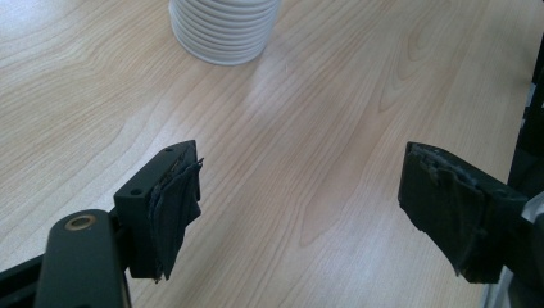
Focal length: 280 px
I need to know which of the surface at (230, 19) and the surface at (322, 57) is farther from the camera. the surface at (322, 57)
Measured from the camera, is the surface at (31, 149) farther than the surface at (384, 229)? Answer yes or no. no
I'm wondering how far the surface at (31, 149) is from the surface at (384, 229). I need it in inches. 8.5 inches
